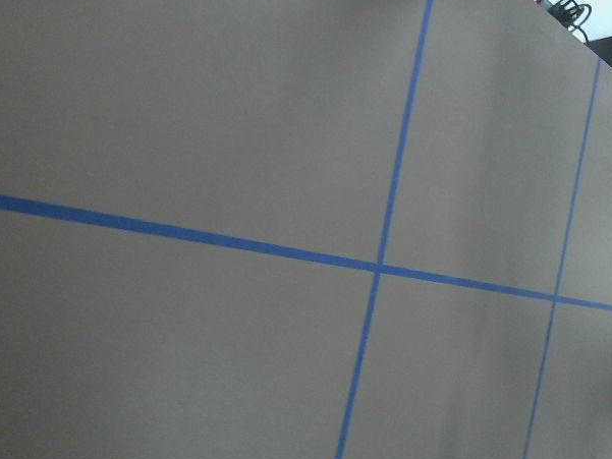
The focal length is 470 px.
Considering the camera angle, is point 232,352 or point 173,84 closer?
point 173,84

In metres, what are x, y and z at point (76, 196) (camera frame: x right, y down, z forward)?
(-0.165, -0.023, 0.340)

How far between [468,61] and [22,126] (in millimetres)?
484

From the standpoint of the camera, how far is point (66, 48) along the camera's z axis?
1.075 feet

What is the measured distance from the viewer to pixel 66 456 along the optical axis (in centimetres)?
35.1

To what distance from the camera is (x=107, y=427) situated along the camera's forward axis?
0.37 metres

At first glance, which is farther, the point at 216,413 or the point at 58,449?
the point at 216,413

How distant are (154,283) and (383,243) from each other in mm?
251

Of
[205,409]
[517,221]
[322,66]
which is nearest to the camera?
[205,409]

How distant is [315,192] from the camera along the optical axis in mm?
460

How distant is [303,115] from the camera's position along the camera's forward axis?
0.44 metres

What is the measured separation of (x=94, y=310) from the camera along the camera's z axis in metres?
0.35

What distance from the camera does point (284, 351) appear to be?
0.46m

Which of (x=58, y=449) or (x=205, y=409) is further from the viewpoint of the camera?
(x=205, y=409)

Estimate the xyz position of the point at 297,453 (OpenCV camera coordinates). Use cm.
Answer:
(-0.8, 22.6, 47.5)

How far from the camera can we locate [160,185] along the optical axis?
0.37 meters

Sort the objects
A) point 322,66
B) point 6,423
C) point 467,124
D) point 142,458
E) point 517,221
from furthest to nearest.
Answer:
point 517,221, point 467,124, point 322,66, point 142,458, point 6,423

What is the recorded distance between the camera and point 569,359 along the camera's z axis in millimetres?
789

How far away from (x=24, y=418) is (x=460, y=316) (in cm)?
48.4

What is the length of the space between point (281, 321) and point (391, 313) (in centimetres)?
14.7

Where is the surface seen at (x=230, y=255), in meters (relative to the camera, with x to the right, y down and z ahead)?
(-0.066, 0.023, 0.413)

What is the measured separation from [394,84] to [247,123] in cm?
18.5

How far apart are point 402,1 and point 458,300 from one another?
360 mm
